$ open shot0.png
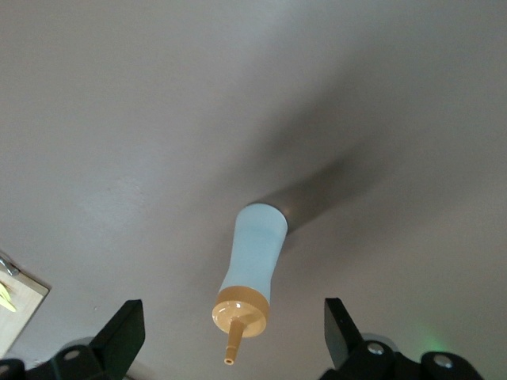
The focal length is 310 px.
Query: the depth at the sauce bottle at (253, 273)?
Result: 32.2 cm
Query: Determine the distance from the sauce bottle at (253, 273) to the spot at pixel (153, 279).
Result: 27.1 cm
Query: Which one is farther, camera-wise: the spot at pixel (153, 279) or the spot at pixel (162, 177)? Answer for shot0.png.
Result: the spot at pixel (153, 279)
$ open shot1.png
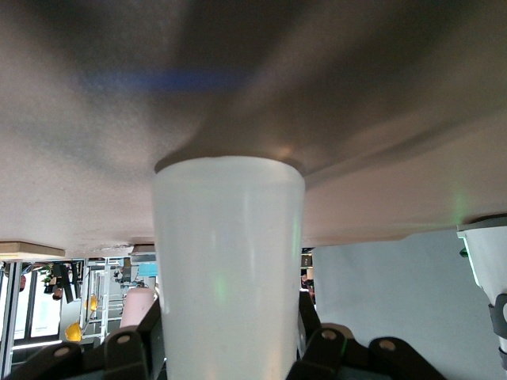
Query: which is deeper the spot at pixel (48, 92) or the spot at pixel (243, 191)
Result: the spot at pixel (243, 191)
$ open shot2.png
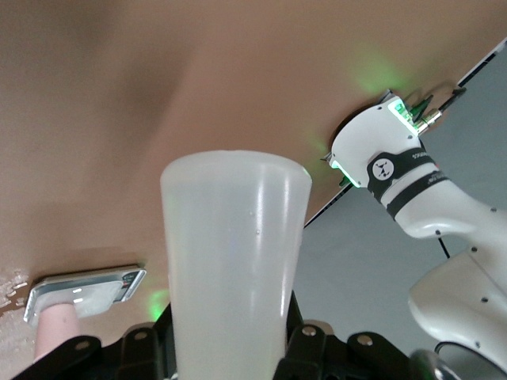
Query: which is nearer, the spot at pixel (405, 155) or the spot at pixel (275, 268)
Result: the spot at pixel (275, 268)
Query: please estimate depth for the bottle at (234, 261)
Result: 11.6 cm
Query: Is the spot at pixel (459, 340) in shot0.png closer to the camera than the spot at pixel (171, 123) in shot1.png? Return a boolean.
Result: false
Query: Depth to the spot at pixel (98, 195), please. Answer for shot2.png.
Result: 44.8 cm
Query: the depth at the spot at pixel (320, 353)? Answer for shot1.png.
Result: 10.1 cm
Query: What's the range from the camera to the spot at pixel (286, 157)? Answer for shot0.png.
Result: 37.0 cm
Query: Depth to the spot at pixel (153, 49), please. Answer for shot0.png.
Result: 33.2 cm
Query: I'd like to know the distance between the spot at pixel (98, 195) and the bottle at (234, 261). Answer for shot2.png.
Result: 40.0 cm
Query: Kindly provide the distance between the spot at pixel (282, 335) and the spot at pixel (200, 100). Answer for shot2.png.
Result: 32.8 cm
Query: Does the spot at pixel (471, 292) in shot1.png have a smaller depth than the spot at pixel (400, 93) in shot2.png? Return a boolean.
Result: false
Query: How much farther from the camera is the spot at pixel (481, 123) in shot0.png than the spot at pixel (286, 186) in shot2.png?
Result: 19.6 cm
